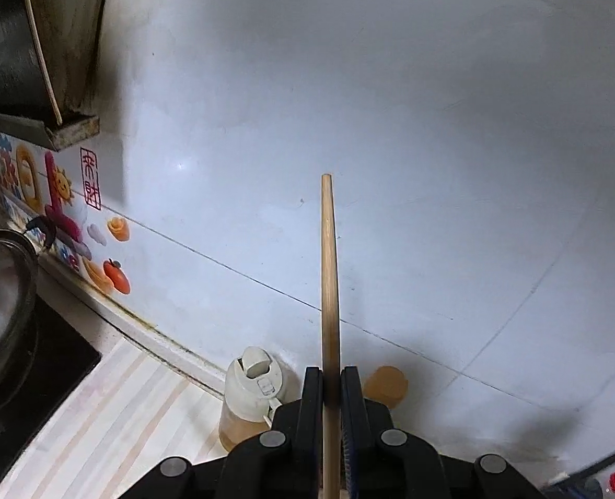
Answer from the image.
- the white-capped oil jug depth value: 27.6 centimeters
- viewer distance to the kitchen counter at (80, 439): 30.0 centimeters
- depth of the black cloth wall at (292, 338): Not found
